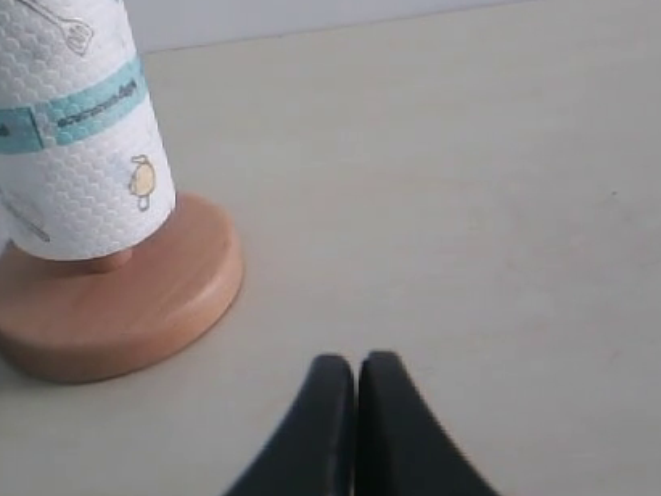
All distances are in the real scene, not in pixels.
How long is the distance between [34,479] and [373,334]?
15.4cm

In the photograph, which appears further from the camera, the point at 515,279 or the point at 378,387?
the point at 515,279

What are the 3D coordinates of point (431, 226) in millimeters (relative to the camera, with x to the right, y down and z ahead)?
(56, -12, 435)

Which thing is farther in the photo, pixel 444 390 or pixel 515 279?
pixel 515 279

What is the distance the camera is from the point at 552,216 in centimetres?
42.8

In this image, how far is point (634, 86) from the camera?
53.2cm

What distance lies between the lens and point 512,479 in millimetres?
305

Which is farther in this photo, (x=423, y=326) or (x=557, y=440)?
(x=423, y=326)

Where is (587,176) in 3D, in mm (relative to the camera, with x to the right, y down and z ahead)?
(150, -42, 454)

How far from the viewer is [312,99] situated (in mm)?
571

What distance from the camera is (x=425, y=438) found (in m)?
0.09

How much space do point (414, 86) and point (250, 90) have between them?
12.3cm

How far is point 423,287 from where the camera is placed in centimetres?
39.5

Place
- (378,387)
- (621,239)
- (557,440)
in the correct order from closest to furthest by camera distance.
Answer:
1. (378,387)
2. (557,440)
3. (621,239)

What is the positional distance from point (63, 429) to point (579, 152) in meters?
0.32

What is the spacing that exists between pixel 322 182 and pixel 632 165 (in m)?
0.18

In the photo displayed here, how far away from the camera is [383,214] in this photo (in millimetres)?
448

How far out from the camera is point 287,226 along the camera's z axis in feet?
1.48

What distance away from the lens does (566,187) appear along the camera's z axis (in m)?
0.45

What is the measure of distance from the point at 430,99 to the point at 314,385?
1.535ft

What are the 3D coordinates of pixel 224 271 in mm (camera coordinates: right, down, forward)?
(-53, 11, 397)

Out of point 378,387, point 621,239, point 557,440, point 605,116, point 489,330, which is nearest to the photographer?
point 378,387

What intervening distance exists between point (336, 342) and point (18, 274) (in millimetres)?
167
